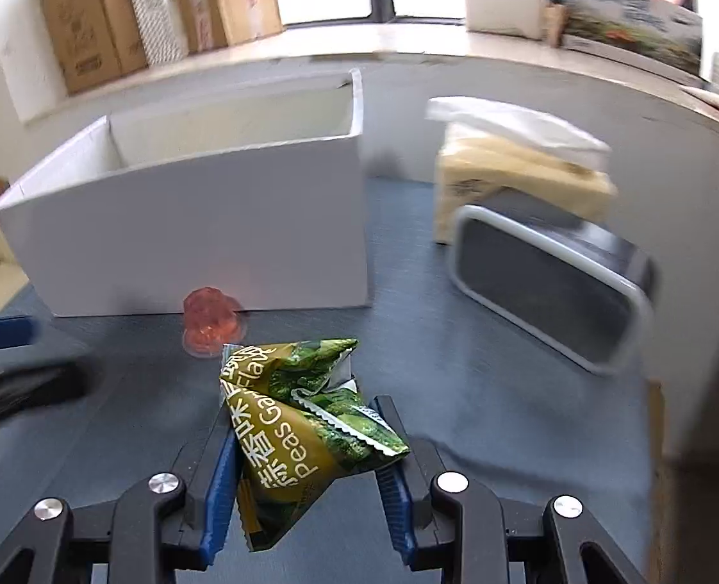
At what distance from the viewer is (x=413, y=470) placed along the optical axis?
0.082 metres

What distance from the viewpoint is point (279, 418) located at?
9.3cm

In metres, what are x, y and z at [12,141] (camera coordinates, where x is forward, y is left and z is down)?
(0.661, 0.866, -0.407)

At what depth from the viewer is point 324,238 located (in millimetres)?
225

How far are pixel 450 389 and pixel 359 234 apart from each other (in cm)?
10.2

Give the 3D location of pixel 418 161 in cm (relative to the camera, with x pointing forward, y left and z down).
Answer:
(46.5, -7.5, -15.9)

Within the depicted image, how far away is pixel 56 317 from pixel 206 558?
12.84 inches

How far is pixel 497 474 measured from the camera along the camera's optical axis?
174 mm

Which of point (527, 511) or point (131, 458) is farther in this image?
point (131, 458)

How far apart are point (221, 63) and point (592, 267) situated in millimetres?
525

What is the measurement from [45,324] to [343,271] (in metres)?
0.273

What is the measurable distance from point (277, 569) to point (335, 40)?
647 mm

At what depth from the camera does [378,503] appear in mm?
168

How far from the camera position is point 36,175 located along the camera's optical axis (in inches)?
10.07

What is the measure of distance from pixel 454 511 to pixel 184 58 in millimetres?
900

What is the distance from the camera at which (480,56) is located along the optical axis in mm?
363

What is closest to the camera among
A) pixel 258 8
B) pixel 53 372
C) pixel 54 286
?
pixel 53 372

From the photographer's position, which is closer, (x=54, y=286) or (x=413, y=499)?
(x=413, y=499)

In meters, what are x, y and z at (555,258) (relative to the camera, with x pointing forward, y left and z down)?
(0.200, -0.110, -0.019)

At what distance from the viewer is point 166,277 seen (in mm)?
245

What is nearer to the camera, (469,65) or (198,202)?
(198,202)

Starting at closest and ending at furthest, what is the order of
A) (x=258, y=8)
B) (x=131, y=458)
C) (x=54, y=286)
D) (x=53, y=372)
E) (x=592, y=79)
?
(x=53, y=372) → (x=131, y=458) → (x=54, y=286) → (x=592, y=79) → (x=258, y=8)

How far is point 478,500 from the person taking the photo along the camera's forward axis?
0.070 m
